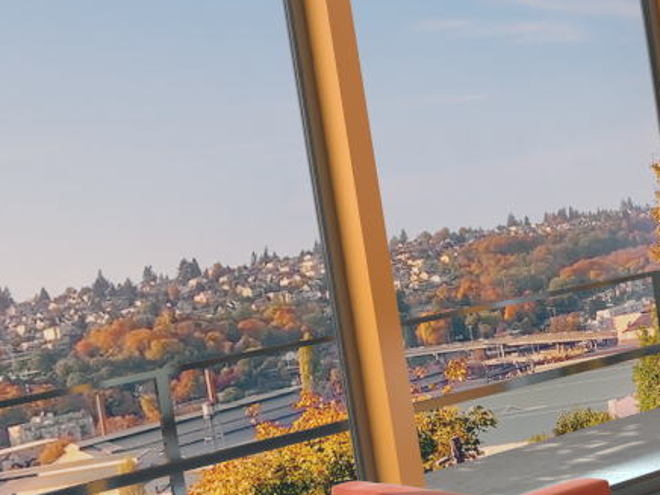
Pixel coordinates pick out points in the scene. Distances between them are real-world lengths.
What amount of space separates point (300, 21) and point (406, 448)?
1.73 metres

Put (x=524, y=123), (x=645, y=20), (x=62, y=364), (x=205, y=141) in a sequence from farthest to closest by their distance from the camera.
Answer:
(x=645, y=20) → (x=524, y=123) → (x=205, y=141) → (x=62, y=364)

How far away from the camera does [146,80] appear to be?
5009mm

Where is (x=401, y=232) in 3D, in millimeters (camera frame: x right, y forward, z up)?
(297, 5527, 62)

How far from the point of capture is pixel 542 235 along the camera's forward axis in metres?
5.90

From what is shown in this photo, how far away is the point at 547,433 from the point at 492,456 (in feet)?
1.03

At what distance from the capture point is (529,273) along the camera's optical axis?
19.2ft

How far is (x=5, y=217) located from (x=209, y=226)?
2.50 feet

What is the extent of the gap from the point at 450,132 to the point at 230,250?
45.7 inches

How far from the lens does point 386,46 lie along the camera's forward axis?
556cm

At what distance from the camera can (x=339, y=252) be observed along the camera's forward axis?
5.33m

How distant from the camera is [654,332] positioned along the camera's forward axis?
621cm

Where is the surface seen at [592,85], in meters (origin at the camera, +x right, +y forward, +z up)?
(1.21, 6.13, 0.75)

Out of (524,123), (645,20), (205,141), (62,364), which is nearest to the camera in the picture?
(62,364)

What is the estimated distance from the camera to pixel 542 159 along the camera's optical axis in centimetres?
594

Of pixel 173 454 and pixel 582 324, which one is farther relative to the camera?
pixel 582 324

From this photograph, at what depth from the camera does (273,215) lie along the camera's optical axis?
17.2ft

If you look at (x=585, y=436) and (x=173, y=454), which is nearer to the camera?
(x=173, y=454)

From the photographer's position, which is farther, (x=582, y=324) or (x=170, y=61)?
(x=582, y=324)

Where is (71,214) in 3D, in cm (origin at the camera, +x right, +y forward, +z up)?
(-90, 483, 12)

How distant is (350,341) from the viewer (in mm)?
5326

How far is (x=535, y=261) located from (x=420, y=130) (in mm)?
802

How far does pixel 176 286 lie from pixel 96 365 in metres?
0.42
